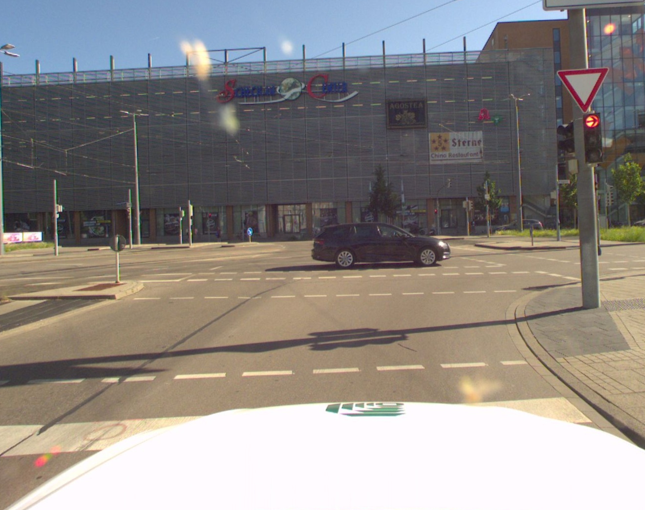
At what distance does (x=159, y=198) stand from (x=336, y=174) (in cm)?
2420

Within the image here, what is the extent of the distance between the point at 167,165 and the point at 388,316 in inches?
2465

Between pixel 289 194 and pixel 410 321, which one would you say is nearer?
pixel 410 321

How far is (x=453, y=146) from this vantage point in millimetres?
60049

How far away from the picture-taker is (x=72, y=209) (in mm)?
67254

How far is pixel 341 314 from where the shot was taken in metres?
8.14

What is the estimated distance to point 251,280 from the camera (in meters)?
12.9

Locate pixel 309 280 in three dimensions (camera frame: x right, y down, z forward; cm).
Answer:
(-30, 63, 1258)

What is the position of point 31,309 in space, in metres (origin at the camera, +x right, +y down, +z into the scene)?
(-5.13, 0.93, 9.03)

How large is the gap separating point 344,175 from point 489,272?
50039mm

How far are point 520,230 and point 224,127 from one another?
1698 inches

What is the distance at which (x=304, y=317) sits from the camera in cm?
791

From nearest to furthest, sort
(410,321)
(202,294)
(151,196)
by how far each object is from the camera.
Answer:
1. (410,321)
2. (202,294)
3. (151,196)

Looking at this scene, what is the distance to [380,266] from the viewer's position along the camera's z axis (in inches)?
611

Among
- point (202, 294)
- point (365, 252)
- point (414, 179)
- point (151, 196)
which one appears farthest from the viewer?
point (151, 196)

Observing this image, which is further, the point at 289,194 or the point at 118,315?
the point at 289,194

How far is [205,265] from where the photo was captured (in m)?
18.2

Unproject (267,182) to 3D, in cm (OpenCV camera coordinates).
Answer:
(-718, -961, 6374)

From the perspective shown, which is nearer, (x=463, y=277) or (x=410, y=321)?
(x=410, y=321)

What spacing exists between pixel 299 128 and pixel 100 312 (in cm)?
5667

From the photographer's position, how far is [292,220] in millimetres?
66318

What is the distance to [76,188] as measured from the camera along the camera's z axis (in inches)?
2640

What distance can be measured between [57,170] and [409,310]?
71512mm
